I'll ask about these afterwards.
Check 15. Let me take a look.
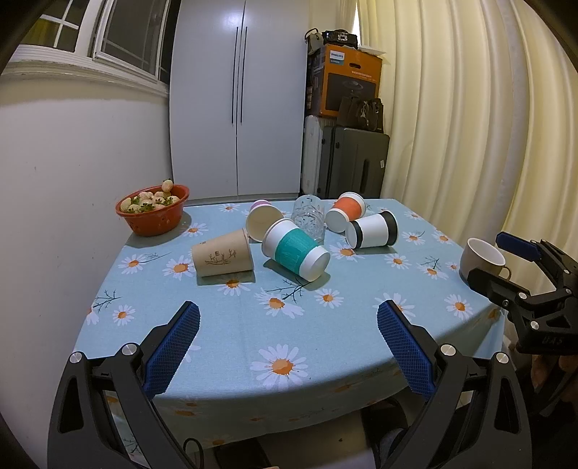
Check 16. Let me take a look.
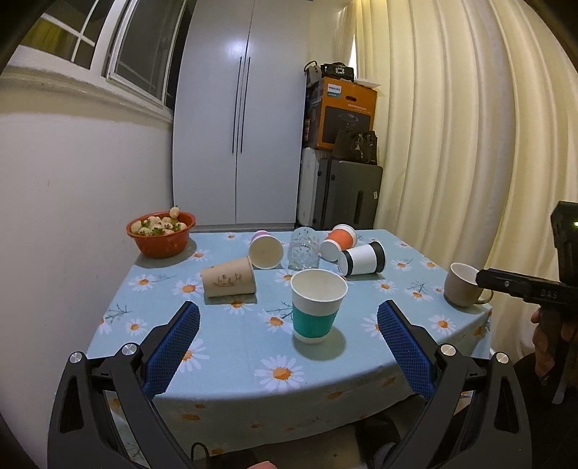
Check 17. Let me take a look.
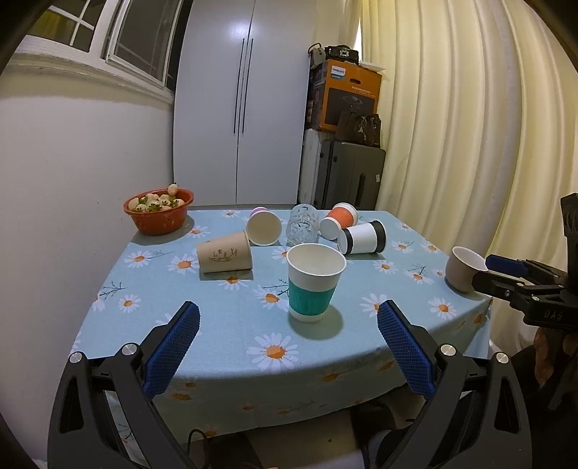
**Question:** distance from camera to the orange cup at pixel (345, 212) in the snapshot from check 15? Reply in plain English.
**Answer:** The camera sees the orange cup at pixel (345, 212) in the snapshot from check 15 at a depth of 18.2 inches.

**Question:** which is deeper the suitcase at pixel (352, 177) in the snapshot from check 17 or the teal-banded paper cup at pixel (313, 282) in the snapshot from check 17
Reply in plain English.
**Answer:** Seen from the camera, of the suitcase at pixel (352, 177) in the snapshot from check 17 and the teal-banded paper cup at pixel (313, 282) in the snapshot from check 17 the further one is the suitcase.

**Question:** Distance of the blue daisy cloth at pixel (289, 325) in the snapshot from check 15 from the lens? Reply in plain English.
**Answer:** Along the camera's viewing axis, the blue daisy cloth at pixel (289, 325) in the snapshot from check 15 is 10.6 inches out.

